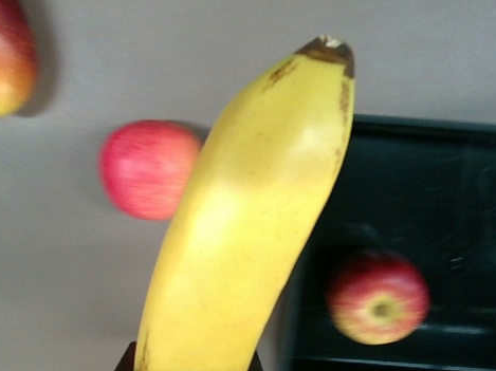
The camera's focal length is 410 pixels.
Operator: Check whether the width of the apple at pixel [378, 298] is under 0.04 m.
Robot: nope
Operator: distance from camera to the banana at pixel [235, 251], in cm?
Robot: Close to 11.0 cm.
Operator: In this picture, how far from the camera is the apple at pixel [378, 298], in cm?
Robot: Somewhere near 30.6 cm.
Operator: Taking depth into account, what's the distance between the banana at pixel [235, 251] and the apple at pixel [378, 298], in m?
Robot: 0.232 m
